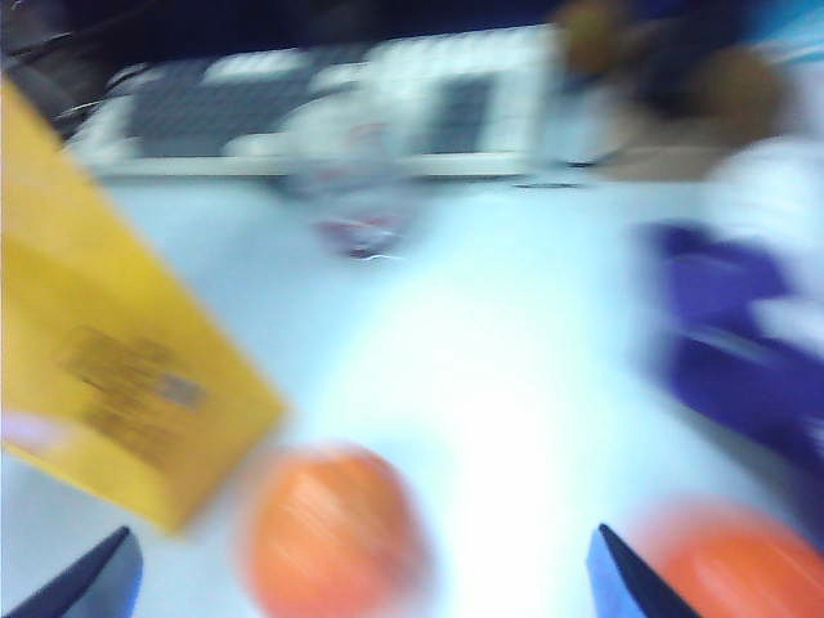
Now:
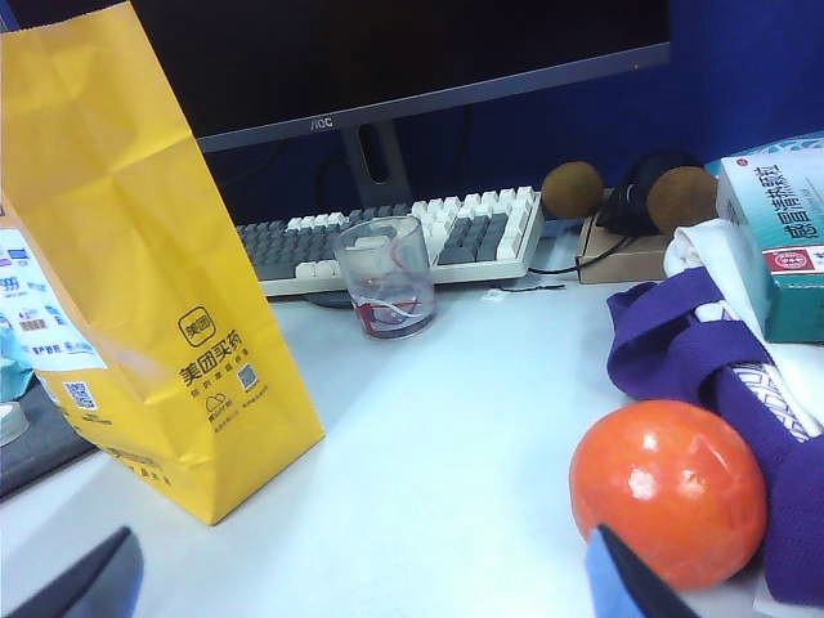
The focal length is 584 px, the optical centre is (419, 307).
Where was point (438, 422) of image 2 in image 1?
[423, 402]
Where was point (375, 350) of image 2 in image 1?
[340, 275]
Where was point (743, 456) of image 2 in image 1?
out of view
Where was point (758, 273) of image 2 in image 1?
out of view
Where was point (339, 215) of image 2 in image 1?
[279, 59]
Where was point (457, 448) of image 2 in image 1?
[447, 446]
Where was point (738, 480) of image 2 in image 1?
out of view
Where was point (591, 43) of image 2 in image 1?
out of view
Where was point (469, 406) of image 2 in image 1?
[460, 377]
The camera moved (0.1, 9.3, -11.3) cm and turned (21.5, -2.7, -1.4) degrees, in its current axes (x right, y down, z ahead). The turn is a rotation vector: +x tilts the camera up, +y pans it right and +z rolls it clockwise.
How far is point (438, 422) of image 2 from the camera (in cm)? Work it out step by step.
In image 1: (423, 402)
Lens distortion: small
With the camera's turn undone = (423, 402) rotated by (-21.5, 2.7, 1.4) degrees = (448, 655)
Parallax in y = 655 - 422 = 233 px
Pixels from centre = 655 - 307 = 348 px
Depth = (focal length * move down - pixels from centre * move ahead) / parallax = (584 * 9.3 - 348 * (-11.3)) / 233 = (5431.2 - (-3932.4)) / 233 = 9363.6 / 233 = 40.2 cm
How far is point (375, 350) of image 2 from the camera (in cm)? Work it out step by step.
In image 1: (340, 275)
Lens distortion: small
With the camera's turn undone = (340, 275) rotated by (-21.5, 2.7, 1.4) degrees = (363, 499)
Parallax in y = 499 - 350 = 149 px
Pixels from centre = 499 - 307 = 192 px
Depth = (focal length * move down - pixels from centre * move ahead) / parallax = (584 * 9.3 - 192 * (-11.3)) / 149 = (5431.2 - (-2169.6)) / 149 = 7600.8 / 149 = 51.0 cm
